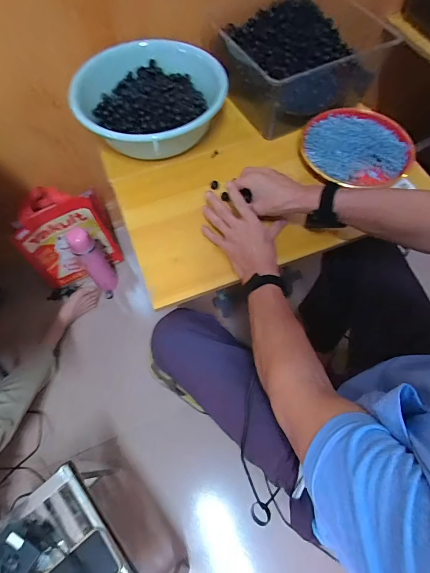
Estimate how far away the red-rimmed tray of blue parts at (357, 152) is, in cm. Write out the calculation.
Edge pixels: (299, 149), (415, 149)
Real size ≈ 22.7 cm
Apparent size = 415 − 299 = 116 px
Focal length ≈ 340 px
Distance = focal length × real size ÷ apparent size = 340 × 22.7 ÷ 116 = 66.5 cm
